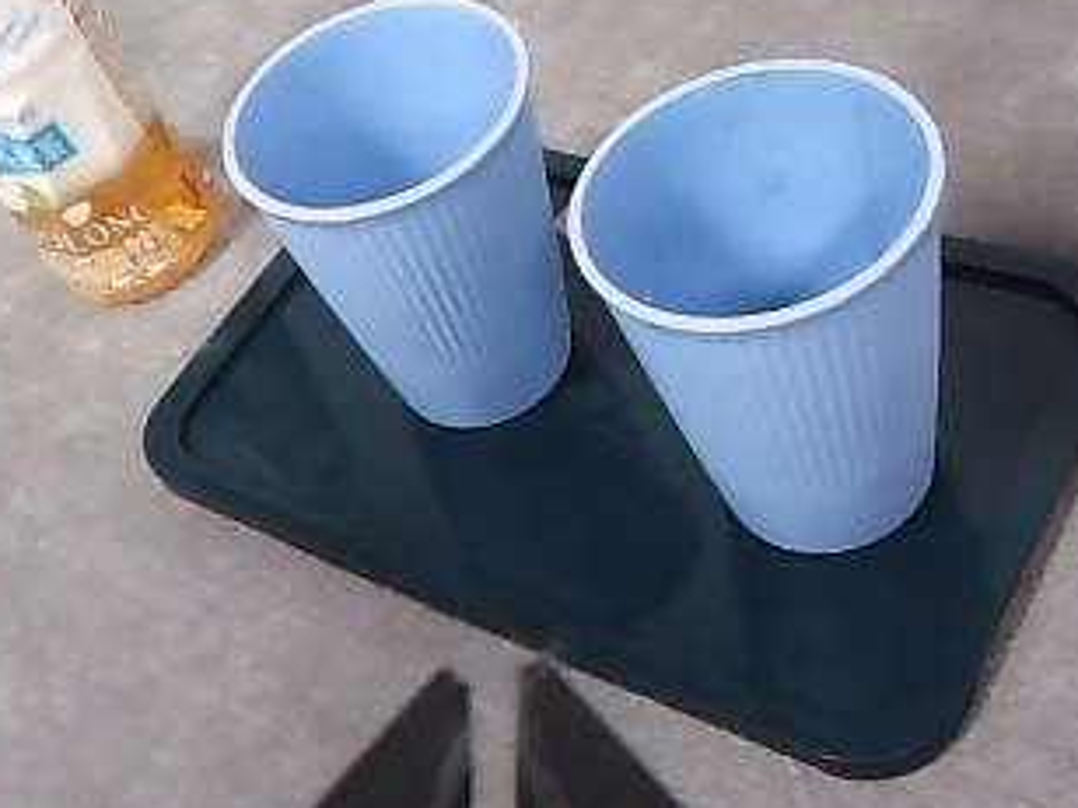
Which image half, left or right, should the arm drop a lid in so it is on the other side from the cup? left
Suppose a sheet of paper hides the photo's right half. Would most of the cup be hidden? yes
